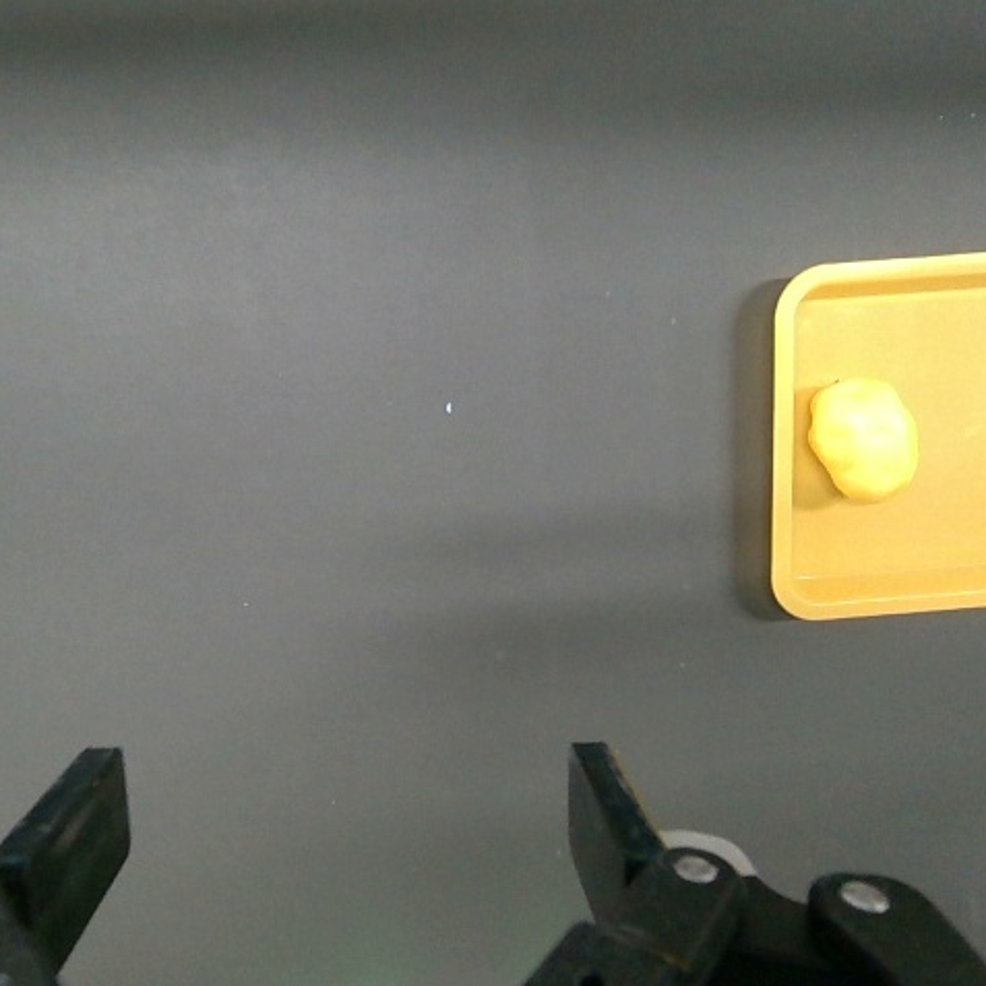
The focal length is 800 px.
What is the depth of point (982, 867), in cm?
68.6
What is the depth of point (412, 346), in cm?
59.5
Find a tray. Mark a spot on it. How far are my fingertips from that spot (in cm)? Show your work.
Where the fingertips would meet: pixel (350, 801), depth: about 16.4 cm
Tray: pixel (958, 329), depth: about 59.6 cm
Forward = object depth - fingertip depth = 59.6 - 16.4 = 43.2 cm
Right of the fingertips: about 42.9 cm
Down from the fingertips: about -18.9 cm
Distance = sqrt(forward^2 + right^2 + down^2) = sqrt(43.2^2 + 42.9^2 + (-18.9)^2) = 63.7 cm
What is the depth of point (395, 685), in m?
0.645
